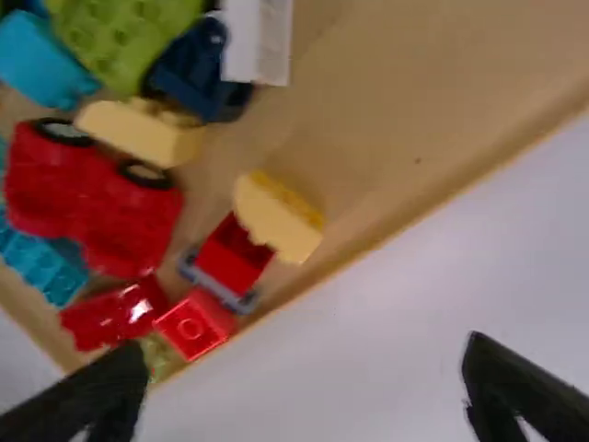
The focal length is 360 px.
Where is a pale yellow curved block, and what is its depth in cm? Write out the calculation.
Pixel: (279, 218)
Edges: (235, 191), (318, 246)
Span in the image = √((318 - 235)² + (246 - 191)²) = 100 px
True span ≈ 4.6 cm
Distance = focal length × true span / span in the image = 360 × 4.6 / 100 = 16.6 cm
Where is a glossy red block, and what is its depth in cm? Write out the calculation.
Pixel: (197, 326)
Edges: (174, 346), (219, 303)
Span in the image = √((219 - 174)² + (346 - 303)²) = 62 px
True span ≈ 3.7 cm
Distance = focal length × true span / span in the image = 360 × 3.7 / 62 = 21.5 cm
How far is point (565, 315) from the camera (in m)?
0.194
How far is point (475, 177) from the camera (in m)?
0.175
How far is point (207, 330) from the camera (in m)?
0.207
